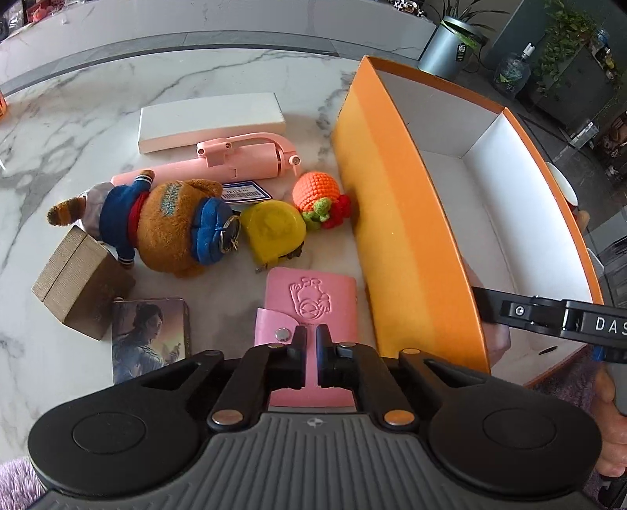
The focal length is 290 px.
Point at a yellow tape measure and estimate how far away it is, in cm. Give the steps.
Pixel: (274, 231)
Edge pixels: (247, 242), (303, 218)
Apparent size = √((303 − 247)² + (242 − 218)²) = 61 px
True size ≈ 5.0 cm
Depth = focal length × true size ÷ apparent size = 290 × 5.0 ÷ 61 = 23.8 cm
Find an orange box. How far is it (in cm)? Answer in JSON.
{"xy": [403, 220], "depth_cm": 18.9}
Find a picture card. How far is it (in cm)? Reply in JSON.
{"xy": [151, 337], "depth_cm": 17.2}
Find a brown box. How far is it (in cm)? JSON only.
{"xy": [78, 283], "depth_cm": 14.0}
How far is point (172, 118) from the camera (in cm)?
24.7
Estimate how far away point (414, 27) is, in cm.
125.9
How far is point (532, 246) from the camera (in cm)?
27.6
